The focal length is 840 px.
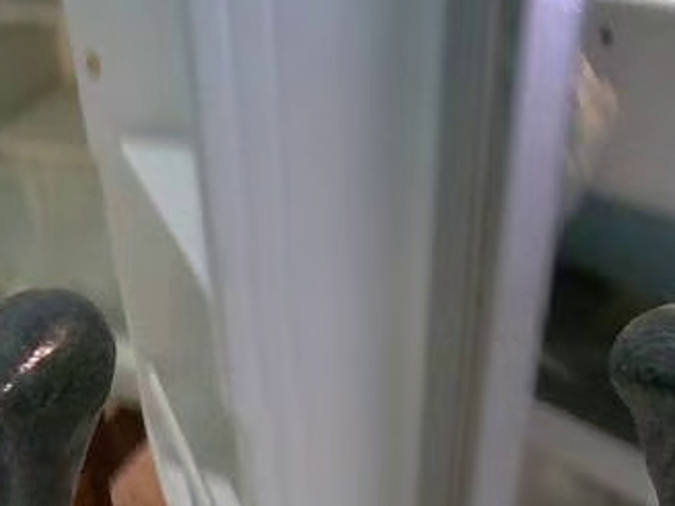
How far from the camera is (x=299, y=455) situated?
13.98 inches

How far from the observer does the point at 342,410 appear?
34.7 centimetres

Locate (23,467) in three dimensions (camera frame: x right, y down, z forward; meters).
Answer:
(-0.029, 0.020, 0.074)

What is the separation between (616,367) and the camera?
0.356 feet

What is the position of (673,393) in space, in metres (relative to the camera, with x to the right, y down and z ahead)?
(0.035, 0.015, 0.087)

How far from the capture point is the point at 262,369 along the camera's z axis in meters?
0.329

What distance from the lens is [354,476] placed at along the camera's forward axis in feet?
1.209

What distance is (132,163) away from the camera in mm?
629

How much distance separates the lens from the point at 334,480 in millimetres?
366

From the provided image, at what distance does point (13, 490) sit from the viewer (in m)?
0.071

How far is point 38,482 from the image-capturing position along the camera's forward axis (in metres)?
0.077
